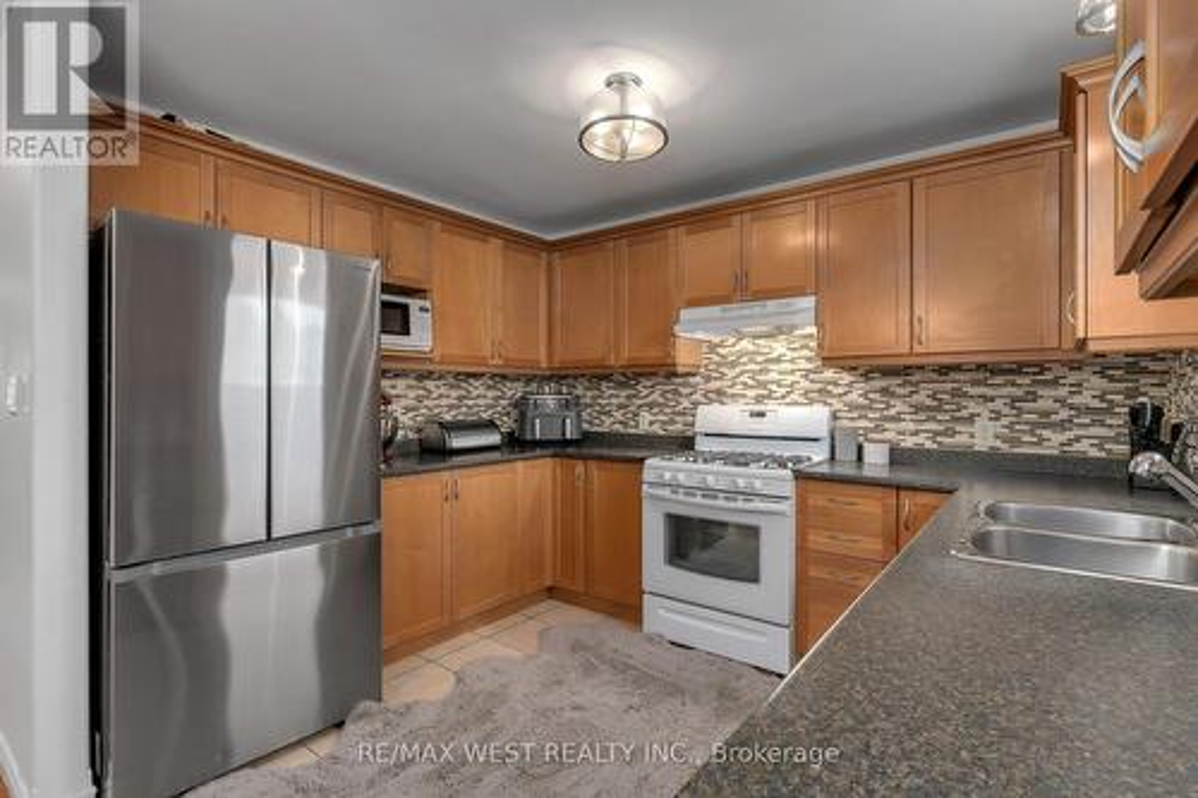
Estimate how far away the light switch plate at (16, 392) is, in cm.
177.1
